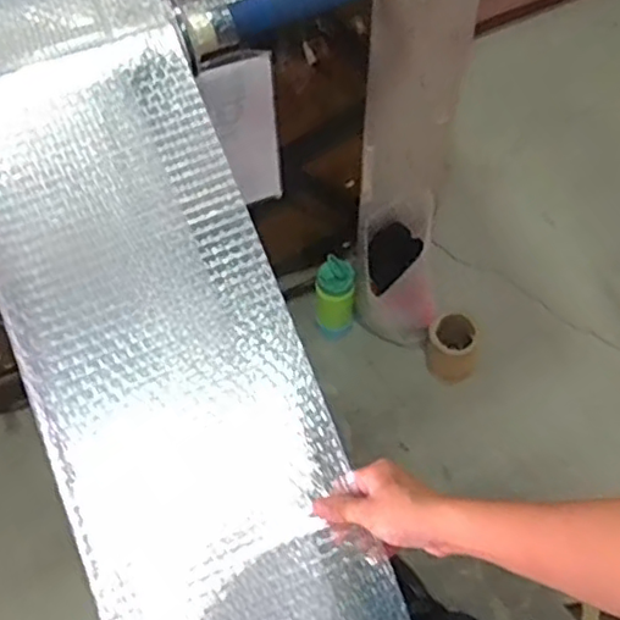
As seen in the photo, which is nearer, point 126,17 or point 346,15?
point 126,17

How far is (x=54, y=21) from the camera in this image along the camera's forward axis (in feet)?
2.323

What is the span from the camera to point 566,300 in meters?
1.500

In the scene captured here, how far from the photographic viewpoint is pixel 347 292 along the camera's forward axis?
4.296ft

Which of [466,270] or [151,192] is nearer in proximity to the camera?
[151,192]

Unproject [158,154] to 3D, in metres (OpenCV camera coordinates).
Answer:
(-0.136, -0.141, 0.650)

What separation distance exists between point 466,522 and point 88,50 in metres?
0.532

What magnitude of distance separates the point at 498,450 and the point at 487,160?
655 mm

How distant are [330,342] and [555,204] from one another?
0.612 meters

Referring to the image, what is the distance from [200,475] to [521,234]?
1.157 m

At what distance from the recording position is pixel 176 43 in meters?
0.672

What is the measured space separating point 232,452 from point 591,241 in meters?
1.222

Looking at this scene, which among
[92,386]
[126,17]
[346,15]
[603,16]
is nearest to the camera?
[92,386]

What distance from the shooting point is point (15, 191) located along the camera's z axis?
62.2 centimetres

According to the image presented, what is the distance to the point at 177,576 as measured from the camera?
1.906 feet

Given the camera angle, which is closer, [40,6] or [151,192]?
[151,192]

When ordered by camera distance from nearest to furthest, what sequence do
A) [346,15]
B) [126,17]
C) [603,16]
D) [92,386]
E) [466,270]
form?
[92,386]
[126,17]
[346,15]
[466,270]
[603,16]

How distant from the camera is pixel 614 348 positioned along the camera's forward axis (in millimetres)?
1440

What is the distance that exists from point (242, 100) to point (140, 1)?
10.14 inches

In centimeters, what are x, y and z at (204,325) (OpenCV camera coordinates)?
(-8.9, 1.2, 61.6)

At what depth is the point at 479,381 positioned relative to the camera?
1.428 metres

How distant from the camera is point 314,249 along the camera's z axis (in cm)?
131.3

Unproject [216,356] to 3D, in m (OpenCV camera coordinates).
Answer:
(-0.078, 0.039, 0.613)
